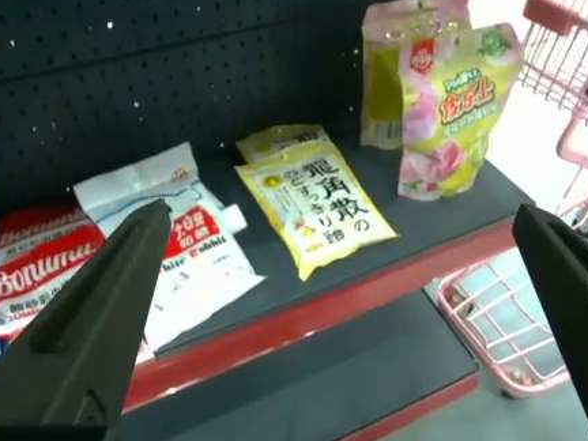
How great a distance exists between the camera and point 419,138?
0.52 metres

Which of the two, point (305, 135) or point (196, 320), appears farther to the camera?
point (305, 135)

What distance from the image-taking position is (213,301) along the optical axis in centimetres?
46.8

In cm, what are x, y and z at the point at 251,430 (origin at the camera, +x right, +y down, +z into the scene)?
(-7.3, 36.5, 75.7)

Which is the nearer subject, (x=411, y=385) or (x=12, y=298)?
(x=12, y=298)

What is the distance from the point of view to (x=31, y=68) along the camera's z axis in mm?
491

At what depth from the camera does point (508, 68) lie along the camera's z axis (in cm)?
52.0

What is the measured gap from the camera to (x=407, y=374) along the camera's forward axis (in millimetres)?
818

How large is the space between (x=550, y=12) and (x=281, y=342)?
49.3 cm

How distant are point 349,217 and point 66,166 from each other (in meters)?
0.37

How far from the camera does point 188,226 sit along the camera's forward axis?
0.50 meters

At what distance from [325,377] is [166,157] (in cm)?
50.5

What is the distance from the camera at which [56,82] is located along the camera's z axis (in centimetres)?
51.2

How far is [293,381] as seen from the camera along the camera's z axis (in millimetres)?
812

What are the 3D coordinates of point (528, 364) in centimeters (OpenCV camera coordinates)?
(49.8, 30.5, 90.7)

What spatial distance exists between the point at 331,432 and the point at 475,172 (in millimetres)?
496

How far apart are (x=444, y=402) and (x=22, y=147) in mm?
795

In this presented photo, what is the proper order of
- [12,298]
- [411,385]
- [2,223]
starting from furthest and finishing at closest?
1. [411,385]
2. [2,223]
3. [12,298]

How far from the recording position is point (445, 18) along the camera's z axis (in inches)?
22.85

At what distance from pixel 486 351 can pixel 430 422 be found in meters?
0.18

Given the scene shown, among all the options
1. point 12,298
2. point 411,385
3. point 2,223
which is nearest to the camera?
point 12,298

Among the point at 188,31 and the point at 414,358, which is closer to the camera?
the point at 188,31

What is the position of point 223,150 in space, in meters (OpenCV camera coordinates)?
(-0.100, -0.100, 0.653)
